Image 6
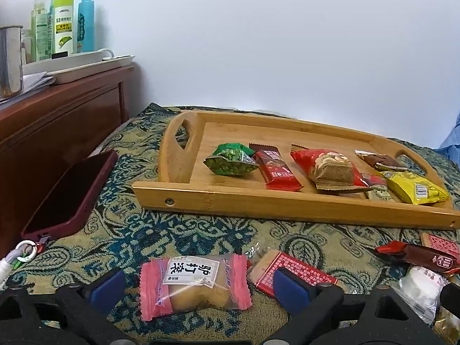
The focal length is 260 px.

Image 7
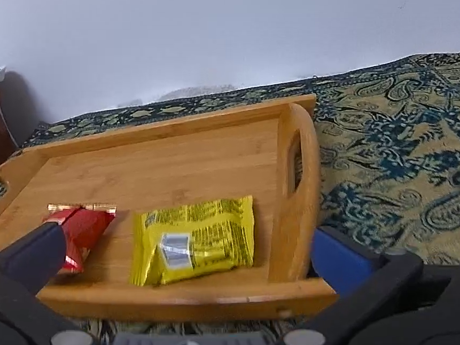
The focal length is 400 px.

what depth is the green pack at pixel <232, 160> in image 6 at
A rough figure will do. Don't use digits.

Two hundred forty-three millimetres

